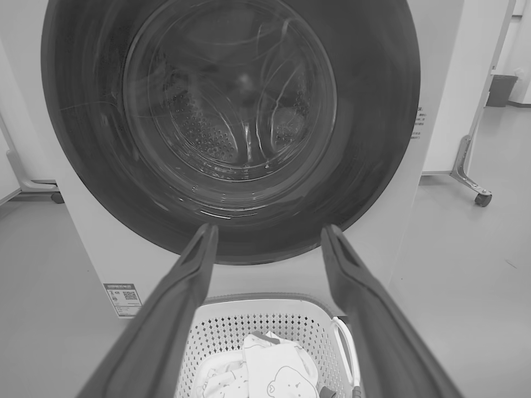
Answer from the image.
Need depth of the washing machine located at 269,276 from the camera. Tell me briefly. From the viewpoint of this photo, the washing machine located at 269,276 is 535 mm away.
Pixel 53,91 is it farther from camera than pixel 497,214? no
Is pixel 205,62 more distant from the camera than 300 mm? yes
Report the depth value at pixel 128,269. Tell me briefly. The distance between the lens and pixel 128,269 is 528 mm.
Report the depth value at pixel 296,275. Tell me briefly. Relative to the camera, pixel 296,275 sits at a depth of 534 mm.
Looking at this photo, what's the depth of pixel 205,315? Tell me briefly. From where the picture was taken, pixel 205,315 is about 511 mm away.
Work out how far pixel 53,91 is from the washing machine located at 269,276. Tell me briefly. From pixel 53,91 to the washing machine located at 269,276 it is 445 mm.
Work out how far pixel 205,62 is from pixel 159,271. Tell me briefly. Straight-line distance, pixel 205,62 to pixel 159,271: 382 mm.
